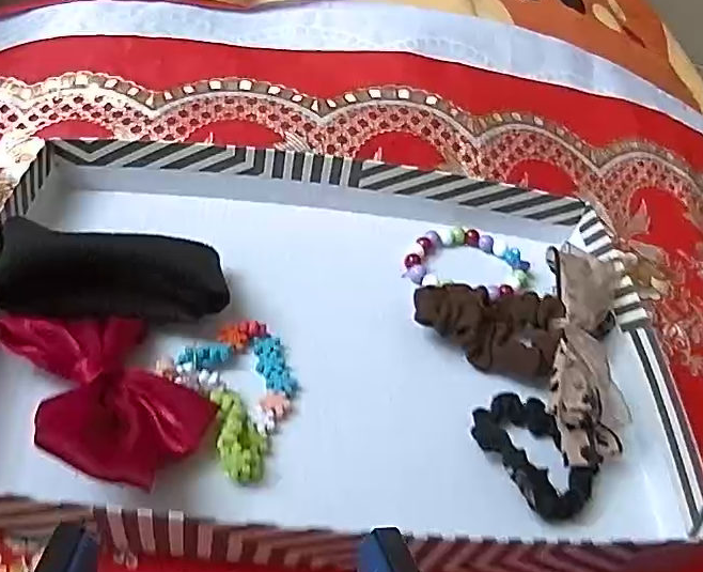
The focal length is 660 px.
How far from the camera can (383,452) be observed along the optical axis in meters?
0.273

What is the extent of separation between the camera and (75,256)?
26.9cm

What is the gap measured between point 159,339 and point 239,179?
4.70 inches

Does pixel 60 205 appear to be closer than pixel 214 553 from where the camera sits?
No

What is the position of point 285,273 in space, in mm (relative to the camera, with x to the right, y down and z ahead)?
(-34, -7, 343)

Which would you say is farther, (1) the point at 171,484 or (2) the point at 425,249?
(2) the point at 425,249

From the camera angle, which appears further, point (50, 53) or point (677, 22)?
point (677, 22)

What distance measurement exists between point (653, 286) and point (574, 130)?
5.45 inches

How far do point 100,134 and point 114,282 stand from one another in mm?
155

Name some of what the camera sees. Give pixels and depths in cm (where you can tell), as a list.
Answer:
- flower-bead bracelet [244,384]
- tray [287,543]: 20.8 cm
- black scrunchie [536,459]
- red bow [116,404]: 23.9 cm
- tan ribbon bow [579,372]: 28.7 cm
- brown scrunchie [489,328]: 31.4 cm

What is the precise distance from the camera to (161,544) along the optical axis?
208mm

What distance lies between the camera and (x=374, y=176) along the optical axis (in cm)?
37.8

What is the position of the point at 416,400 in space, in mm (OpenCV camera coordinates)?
(30, 51, 297)

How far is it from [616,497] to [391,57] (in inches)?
12.96

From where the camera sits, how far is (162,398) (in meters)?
0.250

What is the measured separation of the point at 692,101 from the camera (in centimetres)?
58.5

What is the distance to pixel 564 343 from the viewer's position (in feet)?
1.008

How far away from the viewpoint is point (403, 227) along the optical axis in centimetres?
39.1
